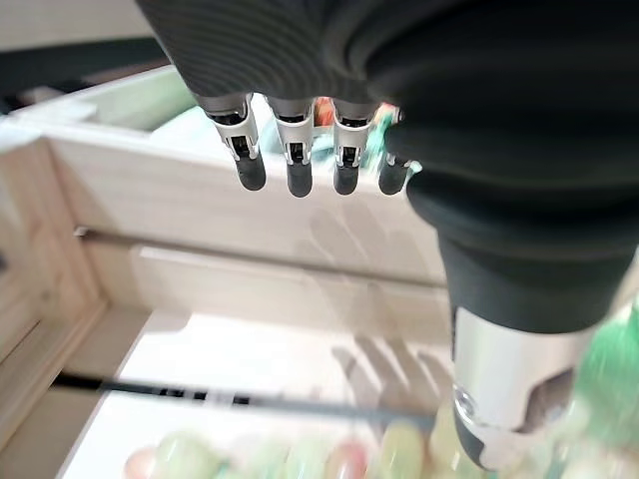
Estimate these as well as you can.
Depth check: is the point at column 71, row 351 in front of the point at column 548, row 351 from the camera's point of view? Answer in JSON.

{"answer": false}

At what distance from the camera does the point at column 199, row 87 appear? Answer in centimetres. Answer in JSON.

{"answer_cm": 8.4}

Is the point at column 481, row 296 less than 9.8 cm out from the lens? Answer in JSON.

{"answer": true}

nearer the camera? the point at column 621, row 171 or the point at column 309, row 97
Answer in JSON.

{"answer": "point at column 621, row 171"}

